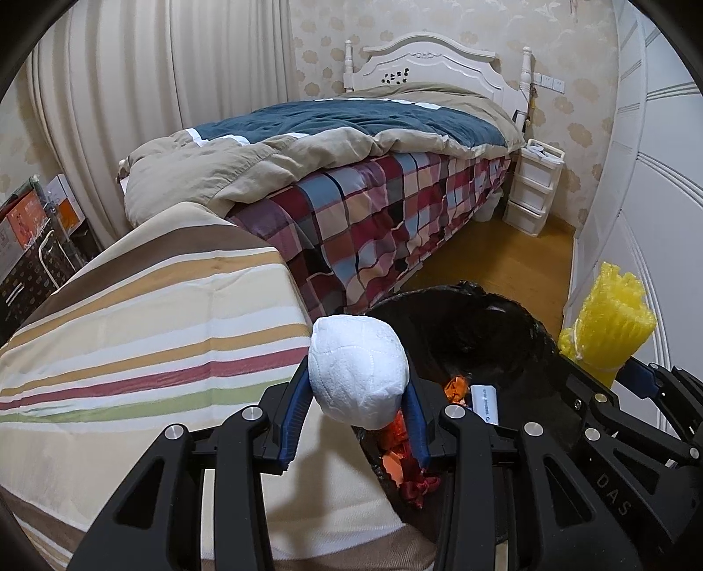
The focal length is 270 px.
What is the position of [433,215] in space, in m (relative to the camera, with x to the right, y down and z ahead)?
(0.246, -0.243, 0.774)

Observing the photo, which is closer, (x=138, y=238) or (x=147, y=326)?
(x=147, y=326)

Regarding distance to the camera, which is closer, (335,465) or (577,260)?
(335,465)

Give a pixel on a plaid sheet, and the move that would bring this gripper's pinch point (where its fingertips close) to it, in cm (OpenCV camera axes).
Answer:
[395,210], offset (9.9, -23.4, 47.7)

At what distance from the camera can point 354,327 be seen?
10.9cm

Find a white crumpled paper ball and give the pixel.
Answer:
[357, 370]

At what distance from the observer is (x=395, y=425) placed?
0.258 meters

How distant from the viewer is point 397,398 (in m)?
0.091

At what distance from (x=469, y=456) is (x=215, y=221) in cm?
27.6

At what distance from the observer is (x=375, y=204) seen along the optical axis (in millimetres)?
536

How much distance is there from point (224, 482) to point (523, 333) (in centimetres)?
32.2

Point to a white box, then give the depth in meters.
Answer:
(485, 401), 0.281 meters

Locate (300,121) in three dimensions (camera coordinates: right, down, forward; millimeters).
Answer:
(-118, -387, 504)

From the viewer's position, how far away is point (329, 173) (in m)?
0.437

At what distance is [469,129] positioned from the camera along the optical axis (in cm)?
79.1

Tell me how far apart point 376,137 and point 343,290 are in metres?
0.334

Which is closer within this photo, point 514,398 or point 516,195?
point 514,398

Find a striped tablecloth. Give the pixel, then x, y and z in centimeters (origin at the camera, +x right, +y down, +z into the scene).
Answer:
(146,333), at (-17.1, 3.1, 17.3)

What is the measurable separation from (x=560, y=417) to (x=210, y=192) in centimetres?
49.0

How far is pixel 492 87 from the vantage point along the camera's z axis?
122.3 cm

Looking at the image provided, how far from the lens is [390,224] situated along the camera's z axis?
605mm

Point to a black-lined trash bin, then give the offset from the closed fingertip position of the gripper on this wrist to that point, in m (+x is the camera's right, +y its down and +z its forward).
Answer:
(487,317), offset (0.163, -0.008, 0.166)
